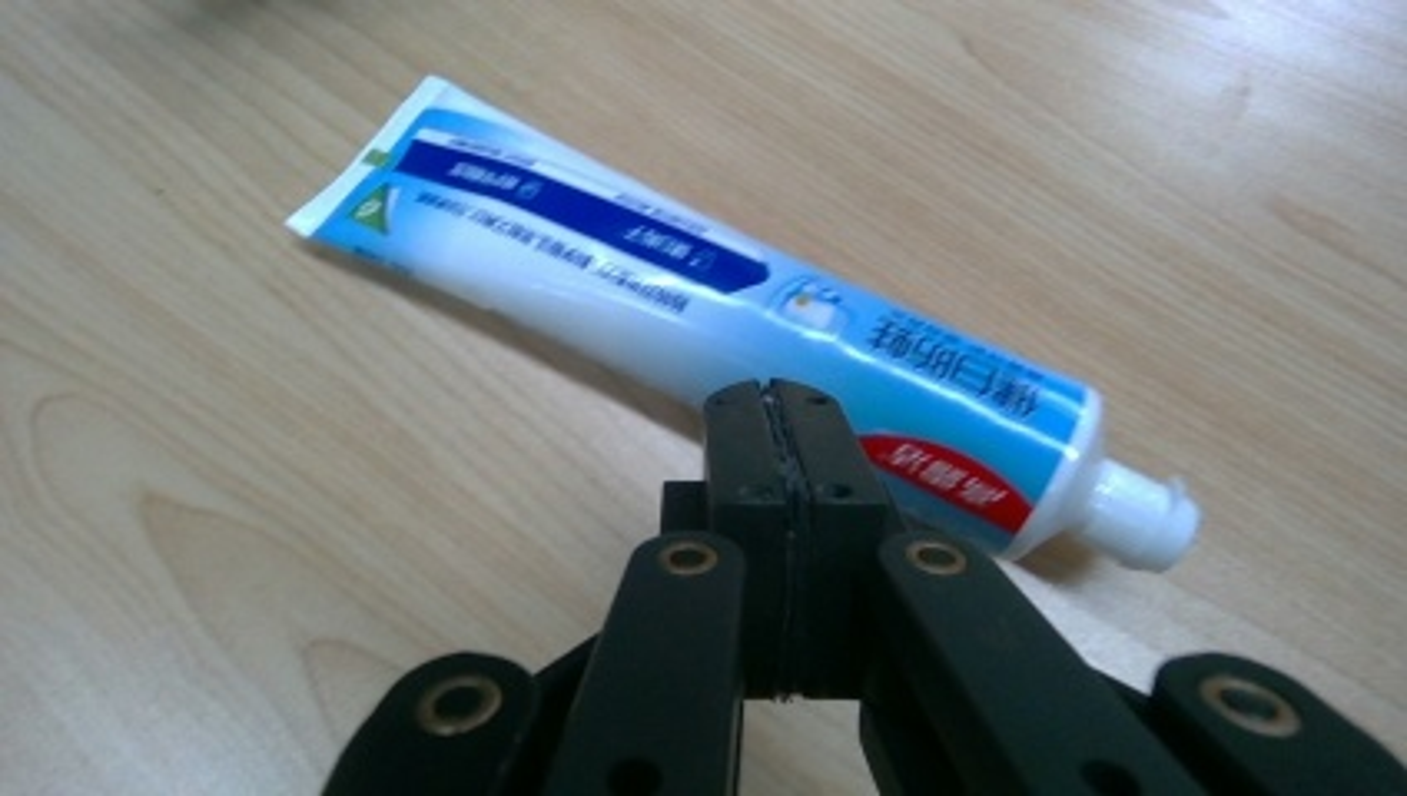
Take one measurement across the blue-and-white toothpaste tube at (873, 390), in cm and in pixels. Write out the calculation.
Actual size ≈ 21.2 cm
Edge pixels: (361, 153), (1189, 537)
Size in the image = √((1189 - 361)² + (537 - 153)²) = 913 px
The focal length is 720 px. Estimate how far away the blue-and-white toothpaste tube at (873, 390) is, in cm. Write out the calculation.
Depth = focal length · actual size / size in the image = 720 · 21.2 / 913 = 16.7 cm
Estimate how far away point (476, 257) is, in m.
0.165
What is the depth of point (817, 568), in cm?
7.8
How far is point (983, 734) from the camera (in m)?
0.049
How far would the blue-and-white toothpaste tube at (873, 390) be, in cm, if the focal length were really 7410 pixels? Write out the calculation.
Depth = focal length · actual size / size in the image = 7410 · 21.2 / 913 = 172.1 cm
